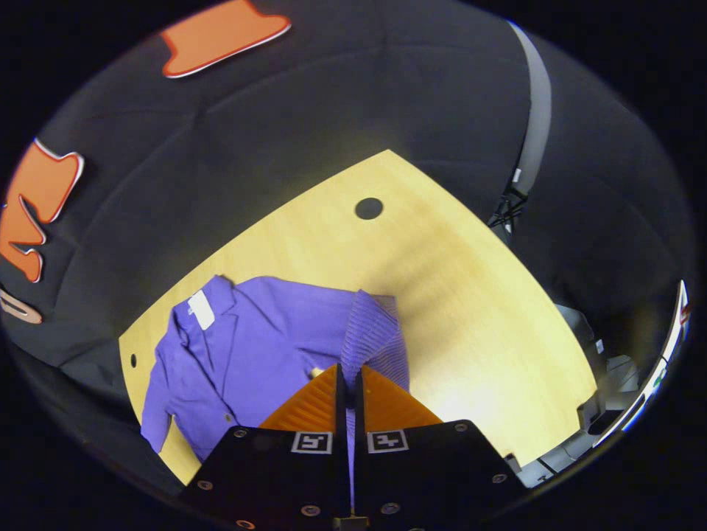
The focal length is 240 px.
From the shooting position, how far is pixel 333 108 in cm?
30.6

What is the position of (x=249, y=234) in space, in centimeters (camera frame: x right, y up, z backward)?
(-22.8, 7.8, -48.1)

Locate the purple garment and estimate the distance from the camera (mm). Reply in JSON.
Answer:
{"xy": [251, 347], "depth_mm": 351}

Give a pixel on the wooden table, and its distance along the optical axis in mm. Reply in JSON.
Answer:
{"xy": [457, 295], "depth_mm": 315}

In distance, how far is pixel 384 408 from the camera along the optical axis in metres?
0.089

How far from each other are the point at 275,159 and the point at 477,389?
50.4 cm

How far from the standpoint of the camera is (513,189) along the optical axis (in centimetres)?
72.2

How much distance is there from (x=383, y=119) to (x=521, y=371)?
53.0cm

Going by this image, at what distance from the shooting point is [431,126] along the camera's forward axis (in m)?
0.429

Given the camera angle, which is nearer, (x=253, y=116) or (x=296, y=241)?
(x=253, y=116)

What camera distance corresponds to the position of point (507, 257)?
318 mm

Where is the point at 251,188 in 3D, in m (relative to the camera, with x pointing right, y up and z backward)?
(-0.185, 0.162, -0.387)

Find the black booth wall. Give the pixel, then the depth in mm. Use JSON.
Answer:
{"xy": [280, 133], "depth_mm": 307}

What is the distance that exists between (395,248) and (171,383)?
0.578m

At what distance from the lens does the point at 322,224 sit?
1.442ft

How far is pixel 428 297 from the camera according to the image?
12.83 inches

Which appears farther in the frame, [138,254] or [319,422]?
[138,254]

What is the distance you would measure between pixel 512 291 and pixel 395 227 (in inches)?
8.86

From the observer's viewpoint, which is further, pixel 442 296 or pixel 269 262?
pixel 269 262

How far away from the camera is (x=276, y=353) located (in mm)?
332
